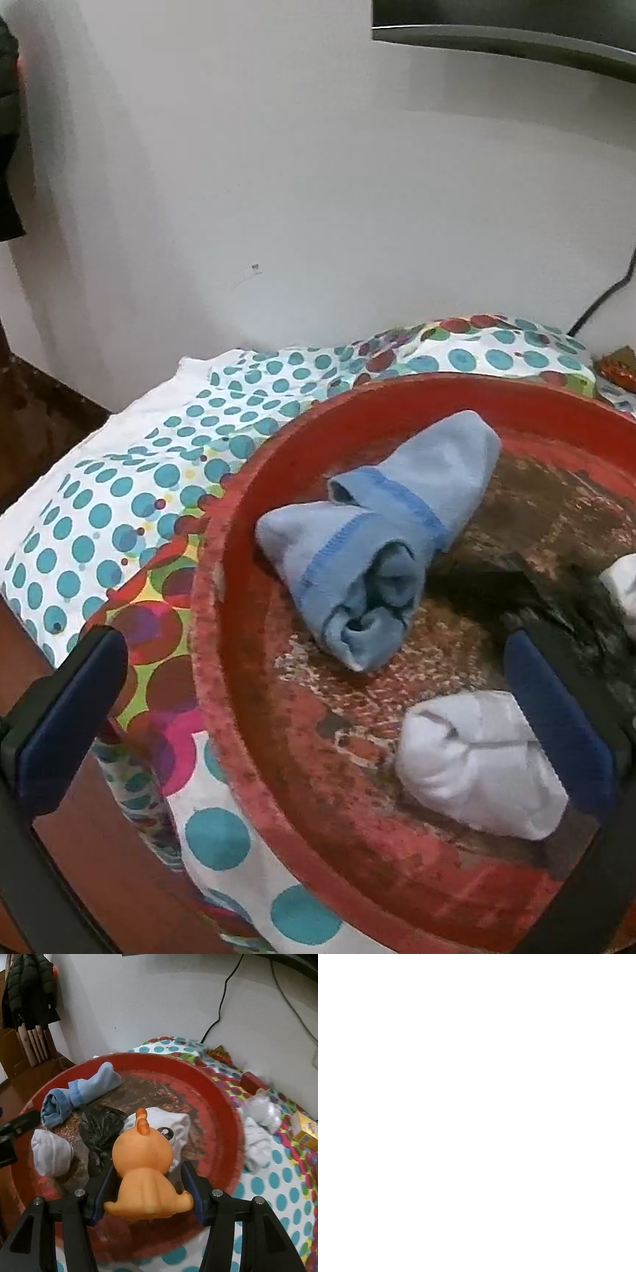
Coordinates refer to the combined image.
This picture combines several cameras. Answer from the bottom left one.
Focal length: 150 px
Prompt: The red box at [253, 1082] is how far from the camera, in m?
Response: About 0.251 meters.

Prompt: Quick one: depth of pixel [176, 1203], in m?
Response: About 0.075 meters.

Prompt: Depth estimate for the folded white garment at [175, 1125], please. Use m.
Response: About 0.149 meters.

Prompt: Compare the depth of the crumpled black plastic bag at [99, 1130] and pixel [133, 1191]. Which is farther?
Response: The crumpled black plastic bag at [99, 1130].

